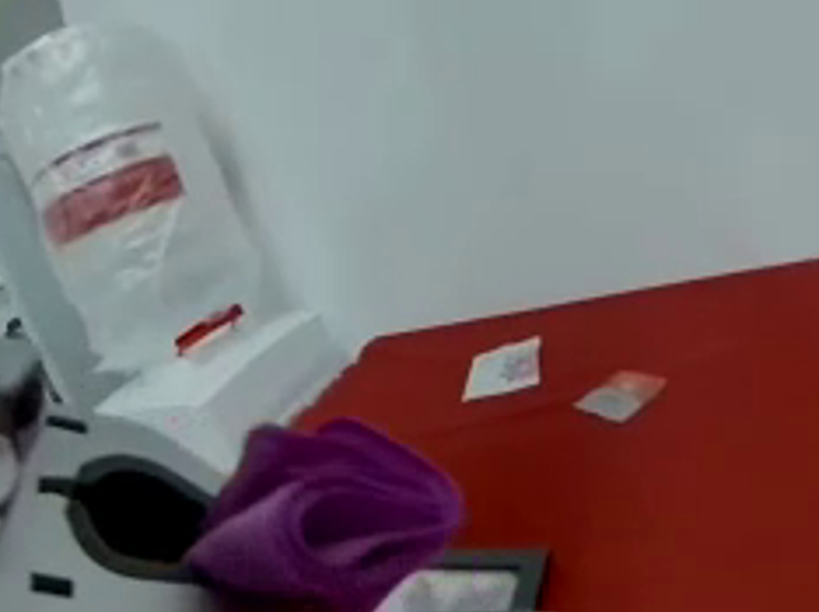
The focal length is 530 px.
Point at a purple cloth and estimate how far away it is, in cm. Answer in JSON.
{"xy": [320, 519], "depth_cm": 16.0}
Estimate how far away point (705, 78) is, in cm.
57.4
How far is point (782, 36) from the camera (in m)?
0.53
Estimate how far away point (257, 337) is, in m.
0.71
